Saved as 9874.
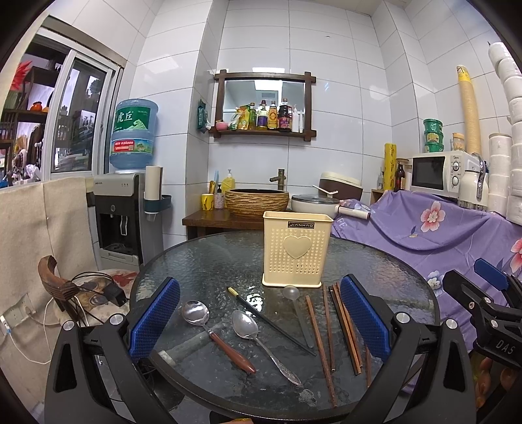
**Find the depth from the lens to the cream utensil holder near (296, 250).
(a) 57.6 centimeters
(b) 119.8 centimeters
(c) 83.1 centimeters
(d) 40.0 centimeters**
(d) 40.0 centimeters

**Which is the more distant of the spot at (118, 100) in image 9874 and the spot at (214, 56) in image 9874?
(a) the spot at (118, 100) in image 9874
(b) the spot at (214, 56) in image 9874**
(b) the spot at (214, 56) in image 9874

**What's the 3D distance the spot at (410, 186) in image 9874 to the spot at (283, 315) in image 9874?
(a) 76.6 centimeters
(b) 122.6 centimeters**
(b) 122.6 centimeters

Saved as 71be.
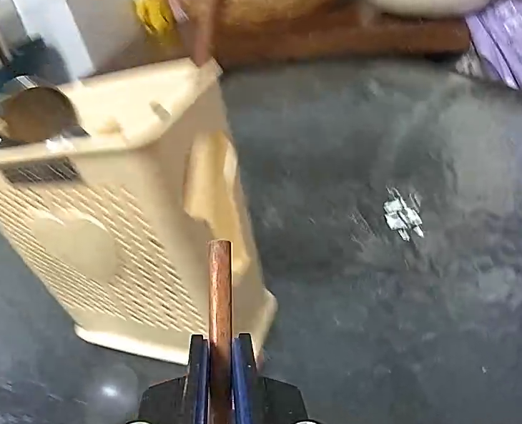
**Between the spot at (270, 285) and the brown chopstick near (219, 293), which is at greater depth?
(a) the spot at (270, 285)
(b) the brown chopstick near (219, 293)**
(a) the spot at (270, 285)

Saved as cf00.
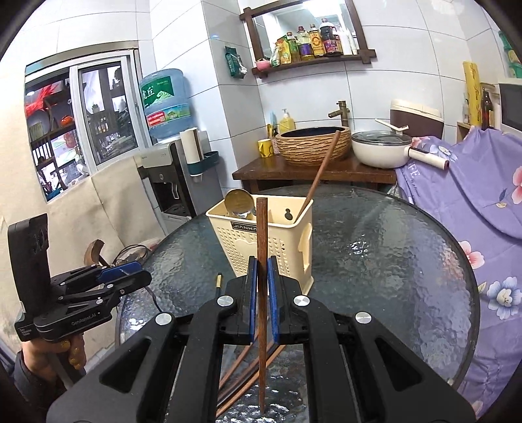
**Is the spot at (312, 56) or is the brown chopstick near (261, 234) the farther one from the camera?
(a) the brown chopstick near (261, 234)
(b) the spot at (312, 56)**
(b) the spot at (312, 56)

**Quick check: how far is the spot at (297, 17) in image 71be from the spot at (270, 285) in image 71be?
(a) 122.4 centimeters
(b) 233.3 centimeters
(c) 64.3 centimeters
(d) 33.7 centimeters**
(c) 64.3 centimeters

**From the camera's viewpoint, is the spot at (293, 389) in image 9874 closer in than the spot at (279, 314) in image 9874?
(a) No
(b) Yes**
(b) Yes

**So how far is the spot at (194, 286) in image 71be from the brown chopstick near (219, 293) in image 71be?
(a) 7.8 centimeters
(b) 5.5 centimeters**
(a) 7.8 centimeters

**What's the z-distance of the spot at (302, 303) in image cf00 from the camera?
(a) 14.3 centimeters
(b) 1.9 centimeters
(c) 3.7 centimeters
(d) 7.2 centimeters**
(d) 7.2 centimeters

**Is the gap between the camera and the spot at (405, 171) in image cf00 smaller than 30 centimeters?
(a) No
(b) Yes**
(a) No

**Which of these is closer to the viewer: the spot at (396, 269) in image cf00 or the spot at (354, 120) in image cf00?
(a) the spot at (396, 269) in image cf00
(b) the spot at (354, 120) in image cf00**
(a) the spot at (396, 269) in image cf00

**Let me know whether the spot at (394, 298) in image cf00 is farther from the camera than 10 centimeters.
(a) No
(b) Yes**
(b) Yes

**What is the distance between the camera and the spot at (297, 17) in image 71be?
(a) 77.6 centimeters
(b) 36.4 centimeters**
(a) 77.6 centimeters

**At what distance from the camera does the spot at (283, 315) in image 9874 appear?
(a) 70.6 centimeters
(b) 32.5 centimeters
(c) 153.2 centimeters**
(b) 32.5 centimeters

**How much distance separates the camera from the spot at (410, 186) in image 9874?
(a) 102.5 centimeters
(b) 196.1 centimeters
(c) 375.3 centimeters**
(a) 102.5 centimeters

